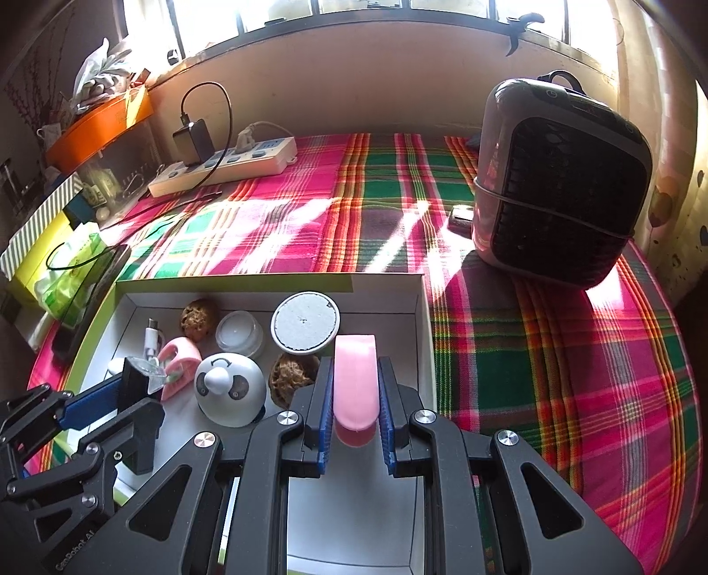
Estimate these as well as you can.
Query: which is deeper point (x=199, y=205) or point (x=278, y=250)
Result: point (x=199, y=205)
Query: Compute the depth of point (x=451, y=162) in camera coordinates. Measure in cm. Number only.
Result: 29.1
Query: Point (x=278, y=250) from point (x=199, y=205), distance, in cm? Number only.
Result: 16.7
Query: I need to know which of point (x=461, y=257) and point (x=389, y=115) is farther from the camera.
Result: point (x=389, y=115)
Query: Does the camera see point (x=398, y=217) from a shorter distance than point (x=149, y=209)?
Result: Yep
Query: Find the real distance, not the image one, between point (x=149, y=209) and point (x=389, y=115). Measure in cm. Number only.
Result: 41.0
